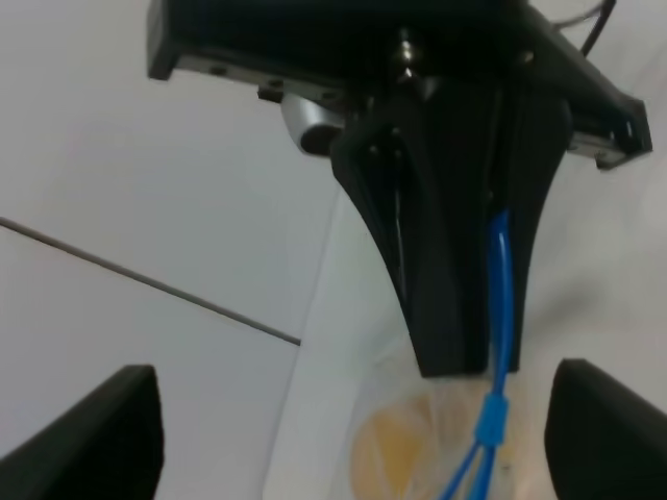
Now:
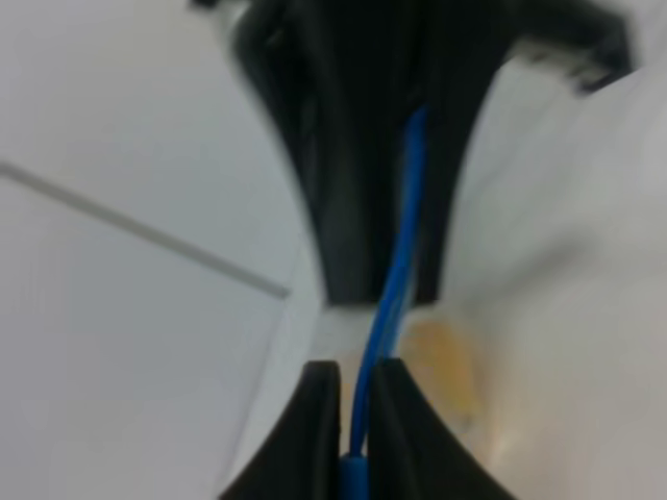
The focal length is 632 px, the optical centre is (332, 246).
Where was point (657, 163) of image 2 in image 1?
[636, 231]
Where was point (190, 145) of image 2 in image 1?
[194, 216]
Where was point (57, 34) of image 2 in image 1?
[67, 121]
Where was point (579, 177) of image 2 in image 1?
[567, 242]
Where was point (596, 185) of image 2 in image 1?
[583, 250]
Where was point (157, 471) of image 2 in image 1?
out of view
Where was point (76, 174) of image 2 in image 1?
[88, 251]
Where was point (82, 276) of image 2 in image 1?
[96, 348]
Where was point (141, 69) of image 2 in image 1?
[146, 149]
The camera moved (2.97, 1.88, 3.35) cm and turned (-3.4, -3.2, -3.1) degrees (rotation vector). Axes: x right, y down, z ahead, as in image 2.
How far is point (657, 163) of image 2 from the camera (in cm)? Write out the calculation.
Match in image 1: (636, 231)
Lens distortion: small
Without the rotation = (636, 231) rotated by (3.4, 3.2, 3.1) degrees = (683, 210)
Shift in y = 210 - 163 = 47 px
Pixels from centre = 210 - 246 = -36 px
Depth = (focal length × move down - pixels from centre × move ahead) / shift = (632 × 1.88 - (-36) × 3.35) / 47 = (1188.16 - (-120.6)) / 47 = 1308.76 / 47 = 27.8 cm
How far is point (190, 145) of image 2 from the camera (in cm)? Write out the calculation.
Match in image 1: (194, 216)
Lens distortion: small
Without the rotation = (194, 216) rotated by (3.4, 3.2, 3.1) degrees = (233, 172)
Shift in x = 233 - 190 = 43 px
Pixels from centre = 233 - 332 = -99 px
Depth = (focal length × move right - pixels from centre × move ahead) / shift = (632 × 2.97 - (-99) × 3.35) / 43 = (1877.04 - (-331.65)) / 43 = 2208.69 / 43 = 51.4 cm
